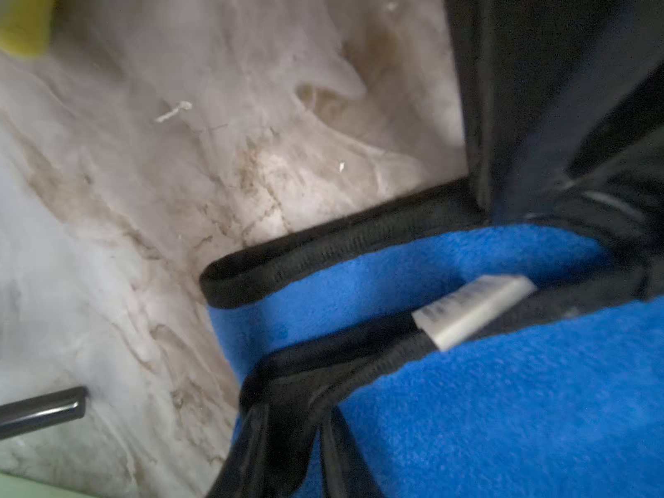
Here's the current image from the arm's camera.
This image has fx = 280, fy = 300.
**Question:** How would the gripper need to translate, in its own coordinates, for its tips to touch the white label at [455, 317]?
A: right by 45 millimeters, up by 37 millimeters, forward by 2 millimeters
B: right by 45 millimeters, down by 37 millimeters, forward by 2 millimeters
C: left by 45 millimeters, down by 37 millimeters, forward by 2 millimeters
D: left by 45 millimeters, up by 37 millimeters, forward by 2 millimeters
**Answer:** A

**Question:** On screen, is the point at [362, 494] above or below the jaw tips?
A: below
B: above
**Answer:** A

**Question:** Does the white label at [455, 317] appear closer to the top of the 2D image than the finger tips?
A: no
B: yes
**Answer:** B

